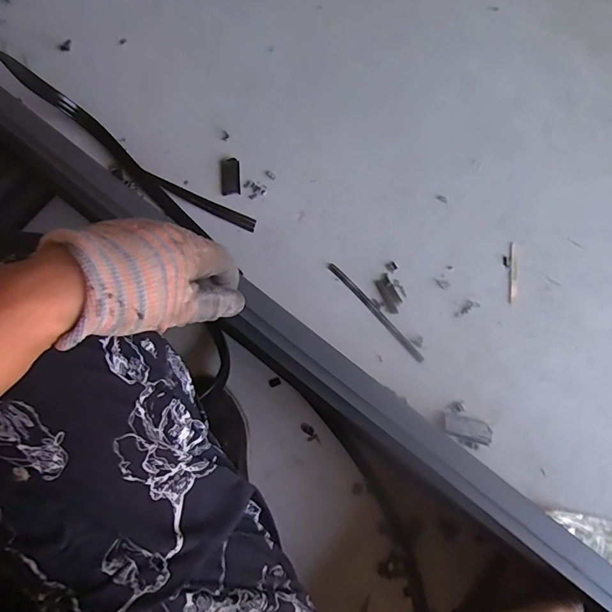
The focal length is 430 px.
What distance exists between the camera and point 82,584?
26.3 centimetres

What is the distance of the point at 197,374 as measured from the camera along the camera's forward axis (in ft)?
2.221

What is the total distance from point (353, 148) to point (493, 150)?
252mm

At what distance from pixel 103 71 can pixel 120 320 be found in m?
0.796

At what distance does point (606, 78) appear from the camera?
829 mm

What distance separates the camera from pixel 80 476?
260mm

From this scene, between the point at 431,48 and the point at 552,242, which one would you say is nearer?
the point at 552,242

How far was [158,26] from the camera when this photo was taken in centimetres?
86.3

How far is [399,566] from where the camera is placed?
2.076 ft

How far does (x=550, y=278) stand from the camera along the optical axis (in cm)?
73.7

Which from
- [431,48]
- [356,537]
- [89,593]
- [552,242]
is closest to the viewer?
[89,593]

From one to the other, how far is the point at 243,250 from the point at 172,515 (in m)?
0.503

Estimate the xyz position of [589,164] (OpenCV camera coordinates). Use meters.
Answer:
(0.520, -0.260, 0.785)

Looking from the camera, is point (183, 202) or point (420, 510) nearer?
point (420, 510)

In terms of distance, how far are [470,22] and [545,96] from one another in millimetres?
210

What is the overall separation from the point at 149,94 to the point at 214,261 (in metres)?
0.685

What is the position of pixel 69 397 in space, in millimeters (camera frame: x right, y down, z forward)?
(-145, 56, 262)

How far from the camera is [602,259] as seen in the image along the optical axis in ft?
2.457

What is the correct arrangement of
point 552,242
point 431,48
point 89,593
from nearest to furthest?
point 89,593 < point 552,242 < point 431,48

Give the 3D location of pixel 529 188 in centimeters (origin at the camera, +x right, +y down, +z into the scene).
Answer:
(40.0, -20.9, 76.3)

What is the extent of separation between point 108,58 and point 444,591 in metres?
1.088

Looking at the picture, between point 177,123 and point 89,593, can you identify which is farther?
point 177,123

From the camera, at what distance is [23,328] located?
21.2 centimetres
